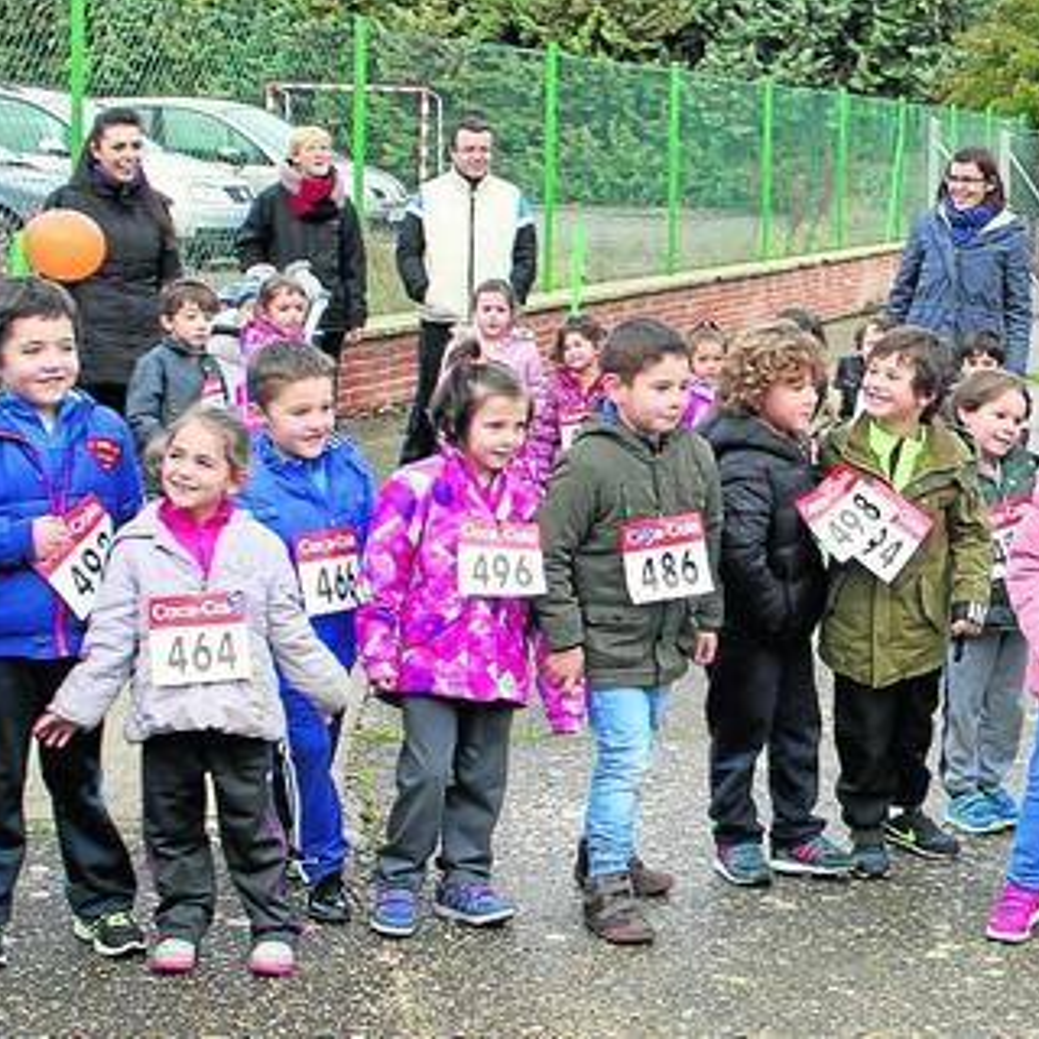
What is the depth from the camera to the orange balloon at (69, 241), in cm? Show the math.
Edge pixels: (20, 246), (108, 246)
Actual span across the view ≈ 32.6 cm
Span in the image = 108 - 20 = 88 px
Focal length ≈ 2450 px
Distance = focal length * actual span / span in the image = 2450 * 32.6 / 88 = 907.6 cm
